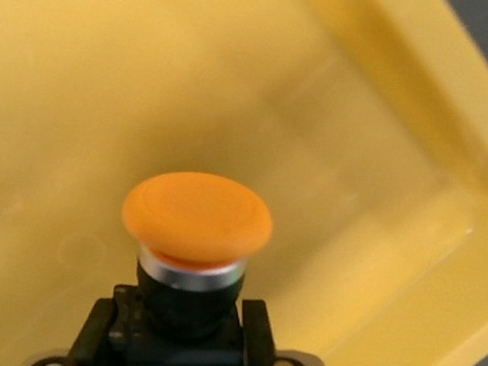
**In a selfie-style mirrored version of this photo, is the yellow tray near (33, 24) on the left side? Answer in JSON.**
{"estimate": "no"}

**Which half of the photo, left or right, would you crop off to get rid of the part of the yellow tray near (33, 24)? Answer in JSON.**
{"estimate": "left"}

